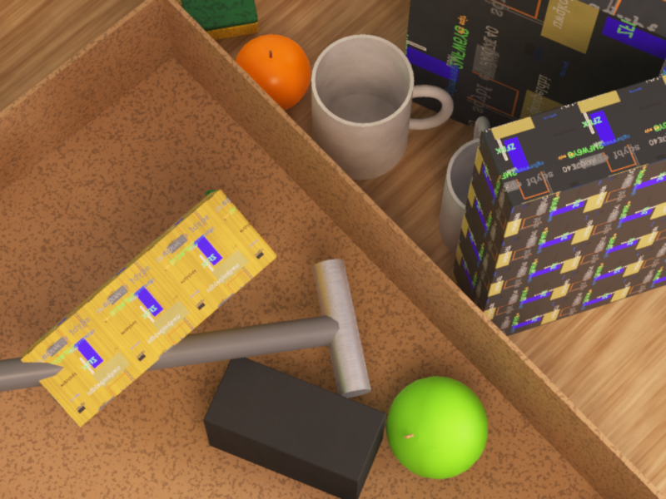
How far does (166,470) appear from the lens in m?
1.425

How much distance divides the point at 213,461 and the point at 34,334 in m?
0.191

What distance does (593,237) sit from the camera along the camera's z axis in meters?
1.292

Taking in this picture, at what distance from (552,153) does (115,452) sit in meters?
0.477

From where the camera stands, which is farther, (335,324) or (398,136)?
(398,136)

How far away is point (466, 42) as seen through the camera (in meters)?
1.404

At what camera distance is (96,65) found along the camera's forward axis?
1.464m

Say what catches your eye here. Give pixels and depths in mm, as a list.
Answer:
- hammer (255, 340): 1358 mm
- mug (367, 96): 1547 mm

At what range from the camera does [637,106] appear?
1.199 metres

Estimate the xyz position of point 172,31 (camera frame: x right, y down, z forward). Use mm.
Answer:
(-141, -192, 1504)

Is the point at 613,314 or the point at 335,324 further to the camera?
the point at 613,314

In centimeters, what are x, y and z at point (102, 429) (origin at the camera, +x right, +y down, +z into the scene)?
(-19.3, 15.1, 143.7)

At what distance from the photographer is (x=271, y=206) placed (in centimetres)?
151.0

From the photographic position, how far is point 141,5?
1.448 meters

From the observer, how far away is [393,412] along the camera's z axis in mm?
1384

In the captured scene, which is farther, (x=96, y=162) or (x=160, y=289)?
(x=96, y=162)

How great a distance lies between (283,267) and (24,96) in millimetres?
266

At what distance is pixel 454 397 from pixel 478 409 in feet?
0.079
